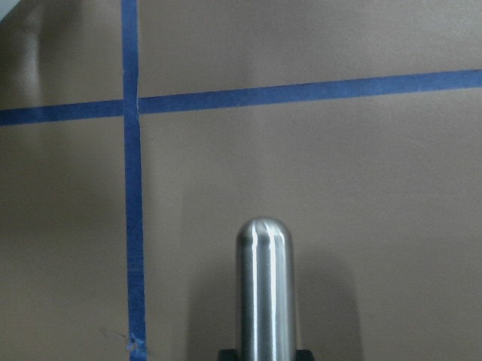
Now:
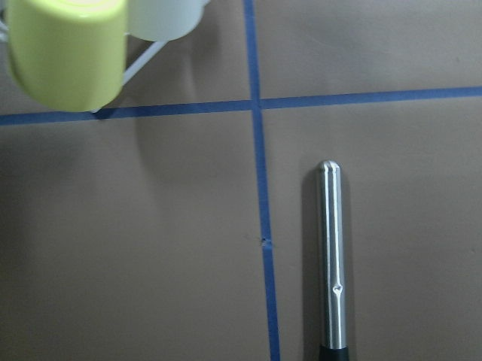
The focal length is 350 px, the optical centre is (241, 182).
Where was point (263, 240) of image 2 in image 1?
[131, 340]
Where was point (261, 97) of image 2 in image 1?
[141, 95]
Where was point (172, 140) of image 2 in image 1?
[1, 165]
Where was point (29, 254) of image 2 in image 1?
out of view
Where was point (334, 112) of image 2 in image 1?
[264, 117]
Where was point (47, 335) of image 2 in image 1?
out of view
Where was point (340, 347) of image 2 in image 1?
out of view
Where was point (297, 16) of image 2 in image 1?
out of view
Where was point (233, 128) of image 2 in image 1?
[94, 147]
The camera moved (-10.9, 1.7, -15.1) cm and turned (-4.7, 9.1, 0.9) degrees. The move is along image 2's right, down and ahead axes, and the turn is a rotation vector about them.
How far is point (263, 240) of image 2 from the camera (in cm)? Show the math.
In image 1: (131, 340)
Lens distortion: small
Without the rotation = (131, 340) rotated by (4.7, -9.1, -0.9) degrees = (74, 318)
Parallax in x = 74 - 263 = -189 px
Pixels from centre = 74 - 241 = -167 px
Depth = (focal length * move right - pixels from centre * move ahead) / parallax = (350 * (-10.9) - (-167) * (-15.1)) / (-189) = (-3815 - 2521.7) / (-189) = -6336.7 / (-189) = 33.5 cm
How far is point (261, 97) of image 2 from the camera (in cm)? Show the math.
In image 1: (141, 95)
Lens distortion: small
Without the rotation = (141, 95) rotated by (4.7, -9.1, -0.9) degrees = (72, 59)
Parallax in x = 72 - 261 = -189 px
Pixels from centre = 72 - 241 = -169 px
Depth = (focal length * move right - pixels from centre * move ahead) / parallax = (350 * (-10.9) - (-169) * (-15.1)) / (-189) = (-3815 - 2551.9) / (-189) = -6366.9 / (-189) = 33.7 cm
